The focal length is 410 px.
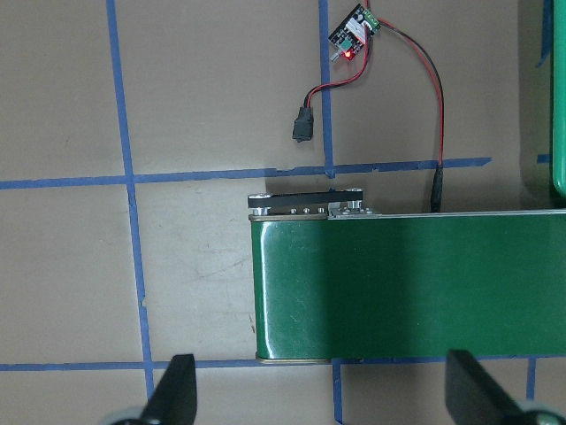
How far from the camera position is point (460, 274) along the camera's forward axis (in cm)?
41.8

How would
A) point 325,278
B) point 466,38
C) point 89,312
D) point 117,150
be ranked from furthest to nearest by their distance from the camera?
point 89,312 → point 117,150 → point 466,38 → point 325,278

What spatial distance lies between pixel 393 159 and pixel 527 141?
151 mm

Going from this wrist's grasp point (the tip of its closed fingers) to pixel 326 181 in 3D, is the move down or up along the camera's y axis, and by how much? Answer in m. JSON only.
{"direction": "up", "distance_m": 0.095}

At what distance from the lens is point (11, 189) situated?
19.74 inches

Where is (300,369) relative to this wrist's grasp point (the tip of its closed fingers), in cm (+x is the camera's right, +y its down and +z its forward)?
(0.6, 13.9, 35.8)

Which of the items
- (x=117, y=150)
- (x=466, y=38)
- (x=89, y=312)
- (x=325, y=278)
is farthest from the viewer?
(x=89, y=312)

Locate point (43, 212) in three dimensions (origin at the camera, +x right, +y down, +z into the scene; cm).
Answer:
(-29.7, -0.3, 50.4)

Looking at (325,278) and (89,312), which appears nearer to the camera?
(325,278)

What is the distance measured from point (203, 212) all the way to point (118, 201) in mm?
106

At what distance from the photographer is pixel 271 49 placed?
0.464 meters

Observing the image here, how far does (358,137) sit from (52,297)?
0.429 m

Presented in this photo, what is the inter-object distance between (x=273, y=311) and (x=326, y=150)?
0.192 m

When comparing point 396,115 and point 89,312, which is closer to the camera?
point 396,115

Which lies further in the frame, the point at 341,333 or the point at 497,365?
the point at 497,365

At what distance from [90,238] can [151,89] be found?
0.196 metres

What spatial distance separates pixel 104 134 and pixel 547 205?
526 mm

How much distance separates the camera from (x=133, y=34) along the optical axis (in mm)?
469

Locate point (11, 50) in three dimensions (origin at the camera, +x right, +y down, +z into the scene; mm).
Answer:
(-320, -191, 477)

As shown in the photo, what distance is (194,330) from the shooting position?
0.518m

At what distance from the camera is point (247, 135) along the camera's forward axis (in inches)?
18.87

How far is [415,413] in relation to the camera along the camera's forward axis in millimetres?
518

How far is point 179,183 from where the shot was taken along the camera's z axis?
49.2cm

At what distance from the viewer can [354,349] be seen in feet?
1.417

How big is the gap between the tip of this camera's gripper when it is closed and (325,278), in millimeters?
265

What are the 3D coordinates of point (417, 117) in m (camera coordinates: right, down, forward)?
(0.151, -0.110, 0.467)

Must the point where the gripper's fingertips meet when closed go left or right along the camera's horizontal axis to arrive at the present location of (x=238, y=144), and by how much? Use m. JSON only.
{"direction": "left", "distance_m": 0.068}
